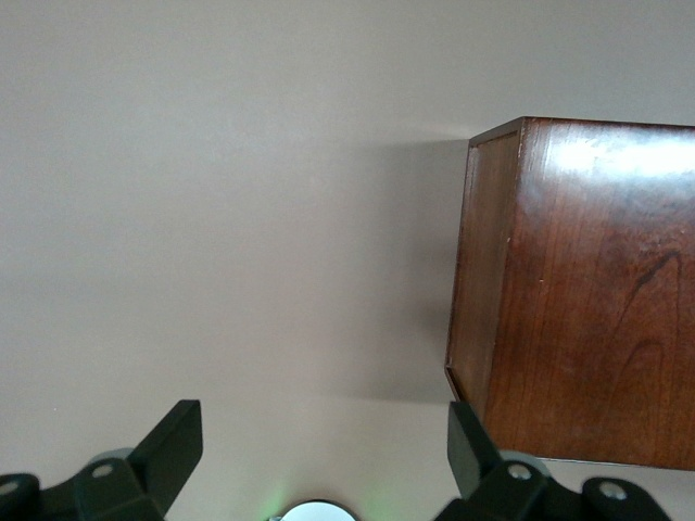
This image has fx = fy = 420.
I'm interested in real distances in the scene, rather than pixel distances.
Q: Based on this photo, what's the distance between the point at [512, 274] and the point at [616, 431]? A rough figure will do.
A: around 202 mm
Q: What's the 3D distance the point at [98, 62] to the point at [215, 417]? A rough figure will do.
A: around 559 mm
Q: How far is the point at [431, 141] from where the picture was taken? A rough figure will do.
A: around 588 mm
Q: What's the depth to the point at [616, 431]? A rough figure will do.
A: around 429 mm
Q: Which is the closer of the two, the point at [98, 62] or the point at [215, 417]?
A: the point at [98, 62]
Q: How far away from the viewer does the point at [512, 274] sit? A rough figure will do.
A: around 406 mm
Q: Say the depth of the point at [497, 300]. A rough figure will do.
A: around 419 mm
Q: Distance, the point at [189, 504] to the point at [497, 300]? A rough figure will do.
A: around 640 mm
